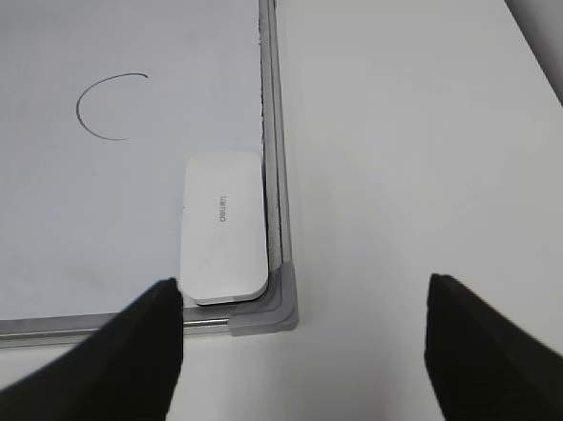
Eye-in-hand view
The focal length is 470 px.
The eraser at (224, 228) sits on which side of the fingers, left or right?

left

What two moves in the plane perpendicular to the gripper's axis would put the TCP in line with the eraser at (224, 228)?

5.3 centimetres to the left, then 7.8 centimetres down

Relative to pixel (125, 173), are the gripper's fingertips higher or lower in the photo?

lower

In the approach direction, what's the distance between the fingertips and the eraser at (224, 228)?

20.4 centimetres

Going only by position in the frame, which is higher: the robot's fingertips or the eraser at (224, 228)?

the eraser at (224, 228)

